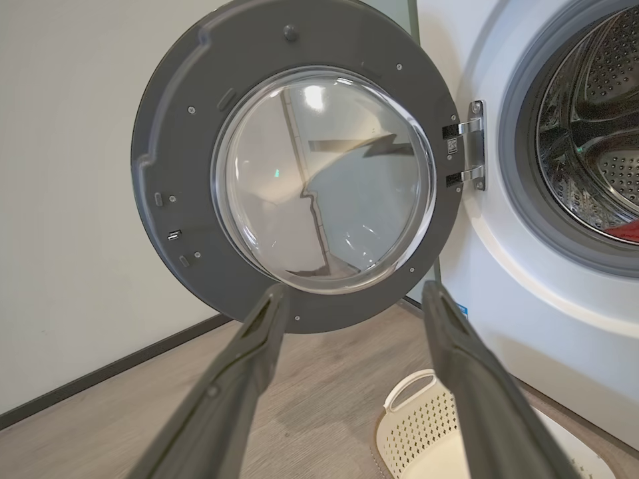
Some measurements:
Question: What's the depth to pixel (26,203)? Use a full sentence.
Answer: The depth of pixel (26,203) is 86 centimetres.

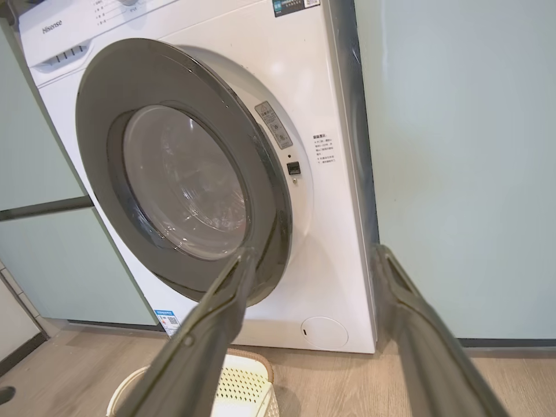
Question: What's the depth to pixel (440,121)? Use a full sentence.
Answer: The depth of pixel (440,121) is 39 centimetres.

